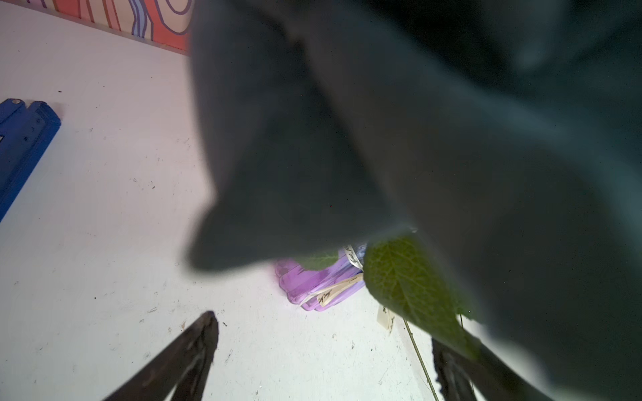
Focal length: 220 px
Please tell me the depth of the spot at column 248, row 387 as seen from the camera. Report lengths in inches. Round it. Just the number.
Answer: 10
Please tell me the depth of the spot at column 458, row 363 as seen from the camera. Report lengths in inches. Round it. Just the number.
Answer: 3
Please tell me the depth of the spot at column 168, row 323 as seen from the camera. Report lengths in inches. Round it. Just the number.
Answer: 9
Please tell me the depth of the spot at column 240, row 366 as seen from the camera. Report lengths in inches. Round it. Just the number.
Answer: 10
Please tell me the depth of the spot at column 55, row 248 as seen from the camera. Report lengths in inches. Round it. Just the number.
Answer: 9
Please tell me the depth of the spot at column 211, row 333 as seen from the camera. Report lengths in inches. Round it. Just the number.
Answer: 4
